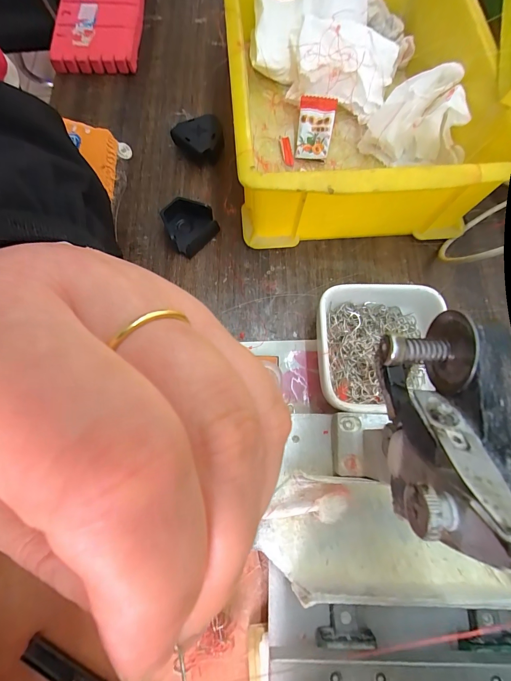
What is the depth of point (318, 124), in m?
0.263
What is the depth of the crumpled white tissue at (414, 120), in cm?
24.3
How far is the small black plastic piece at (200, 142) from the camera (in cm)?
26.6
